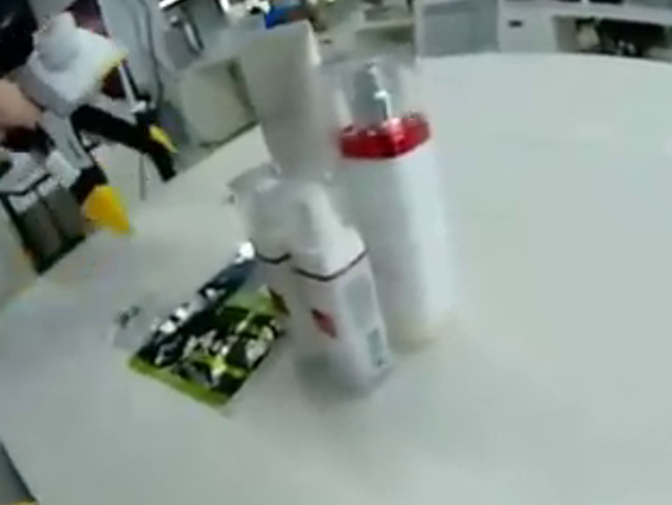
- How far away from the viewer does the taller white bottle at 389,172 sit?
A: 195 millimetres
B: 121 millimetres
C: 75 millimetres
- A: 195 millimetres
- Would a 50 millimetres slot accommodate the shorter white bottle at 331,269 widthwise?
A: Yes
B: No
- A: Yes
